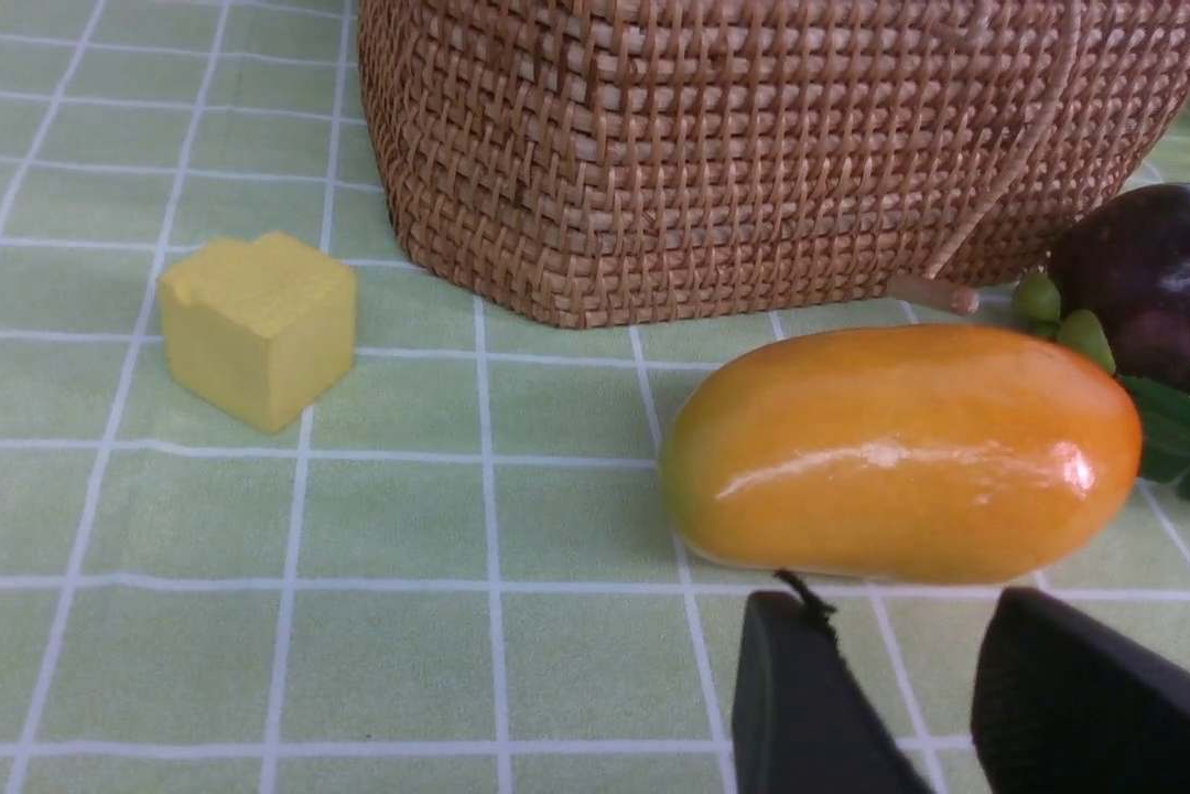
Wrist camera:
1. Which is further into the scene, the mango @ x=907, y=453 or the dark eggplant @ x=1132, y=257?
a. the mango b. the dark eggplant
b. the dark eggplant
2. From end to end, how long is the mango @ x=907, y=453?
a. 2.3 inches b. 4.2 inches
b. 4.2 inches
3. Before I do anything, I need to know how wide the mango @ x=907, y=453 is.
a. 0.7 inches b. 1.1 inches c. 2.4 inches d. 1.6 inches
c. 2.4 inches
